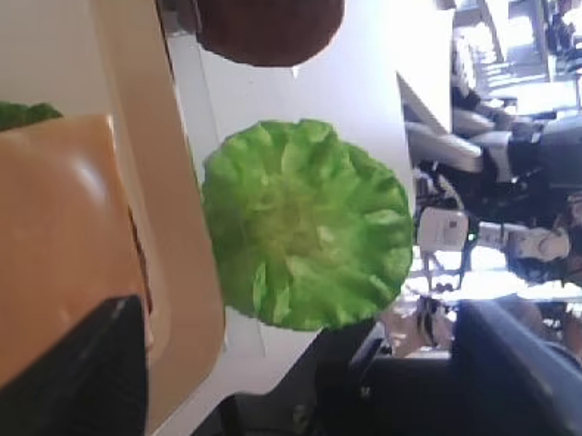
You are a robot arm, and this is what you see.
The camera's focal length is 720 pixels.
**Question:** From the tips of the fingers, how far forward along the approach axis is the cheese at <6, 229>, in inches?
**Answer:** 2.7 inches.

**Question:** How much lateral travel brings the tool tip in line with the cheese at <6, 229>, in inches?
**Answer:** Left by 3.0 inches.

